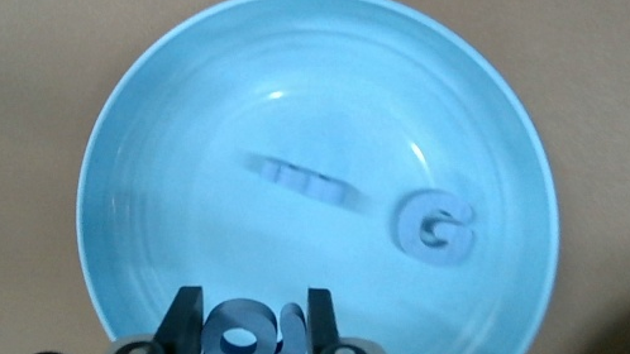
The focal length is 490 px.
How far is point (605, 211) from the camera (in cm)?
20.4
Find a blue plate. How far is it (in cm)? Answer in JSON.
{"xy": [313, 137], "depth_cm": 21.7}
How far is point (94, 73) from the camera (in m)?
0.236
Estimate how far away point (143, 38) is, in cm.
23.1
